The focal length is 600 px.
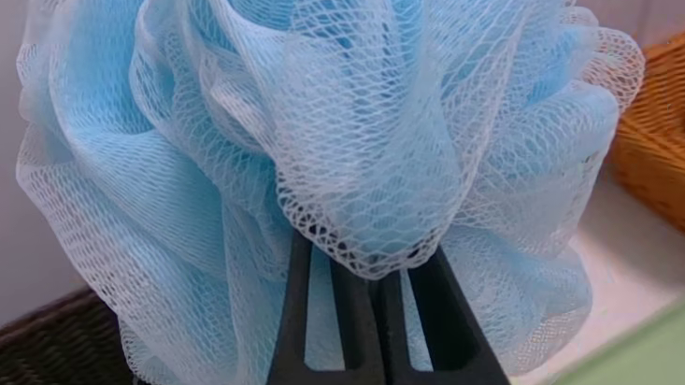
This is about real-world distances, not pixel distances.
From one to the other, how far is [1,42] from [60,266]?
0.147 meters

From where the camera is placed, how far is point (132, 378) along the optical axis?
41.5 centimetres

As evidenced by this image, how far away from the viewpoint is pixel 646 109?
21.07 inches

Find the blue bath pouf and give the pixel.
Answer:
(328, 98)

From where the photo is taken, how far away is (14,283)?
0.360 metres

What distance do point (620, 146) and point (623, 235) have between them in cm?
7.3

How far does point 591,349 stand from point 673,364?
49 mm

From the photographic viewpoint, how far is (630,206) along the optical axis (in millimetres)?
507

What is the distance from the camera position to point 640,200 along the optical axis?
1.642 feet

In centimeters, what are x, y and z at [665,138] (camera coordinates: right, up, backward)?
(28.3, 4.7, -54.4)

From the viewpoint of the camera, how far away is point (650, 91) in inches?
20.72

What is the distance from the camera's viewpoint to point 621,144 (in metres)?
0.458

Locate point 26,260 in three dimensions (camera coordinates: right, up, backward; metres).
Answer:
(-0.193, -0.041, -0.355)

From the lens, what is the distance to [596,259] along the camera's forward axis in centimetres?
47.4
